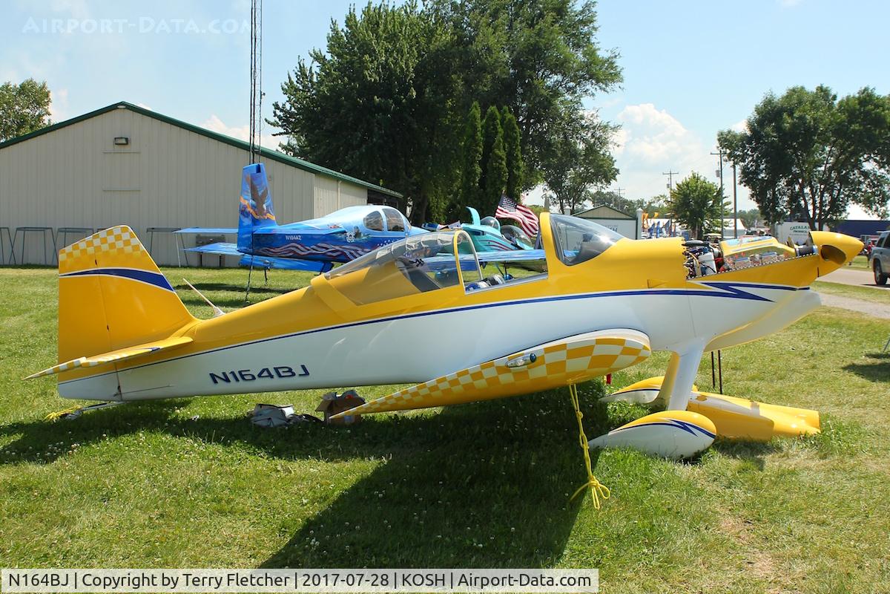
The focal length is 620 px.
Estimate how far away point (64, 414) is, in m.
5.715
